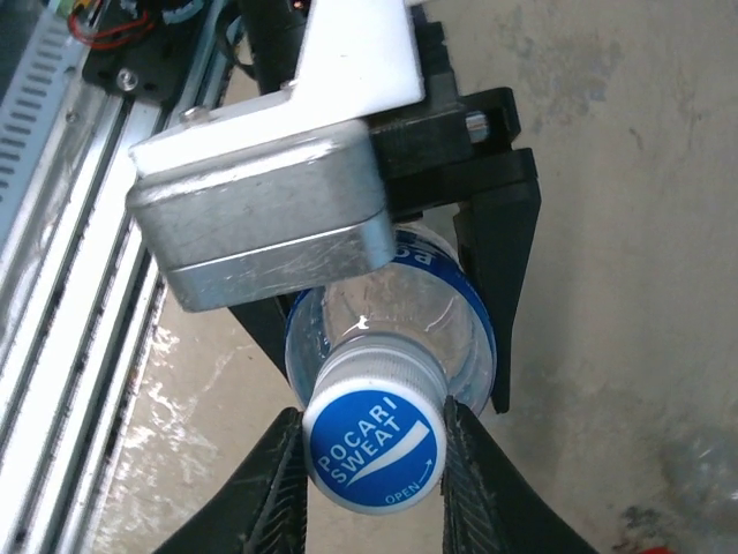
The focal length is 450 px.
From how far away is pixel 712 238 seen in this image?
41.4 centimetres

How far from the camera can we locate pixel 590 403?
0.36m

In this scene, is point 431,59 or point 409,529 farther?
point 409,529

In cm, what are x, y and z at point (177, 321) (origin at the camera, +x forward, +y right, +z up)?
(32.6, -13.9, -3.4)

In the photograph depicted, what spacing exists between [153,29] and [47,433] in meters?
0.31

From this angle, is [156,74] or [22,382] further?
[156,74]

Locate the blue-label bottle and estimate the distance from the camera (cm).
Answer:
(398, 302), 12.0 cm

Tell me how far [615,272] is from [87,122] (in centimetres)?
44.9

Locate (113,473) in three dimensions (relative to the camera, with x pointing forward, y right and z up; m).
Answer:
(0.300, -0.171, -0.133)

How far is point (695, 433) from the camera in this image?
372 millimetres

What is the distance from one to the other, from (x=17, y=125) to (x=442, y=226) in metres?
0.33

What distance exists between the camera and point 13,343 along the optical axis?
1.005 ft

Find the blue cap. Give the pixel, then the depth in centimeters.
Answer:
(375, 447), 8.5 centimeters

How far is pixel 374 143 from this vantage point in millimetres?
75

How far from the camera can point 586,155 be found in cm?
41.1

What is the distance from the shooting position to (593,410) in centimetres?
36.2

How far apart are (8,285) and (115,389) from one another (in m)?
0.10

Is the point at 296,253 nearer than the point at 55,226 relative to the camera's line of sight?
Yes

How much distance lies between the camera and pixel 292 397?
32.7 centimetres
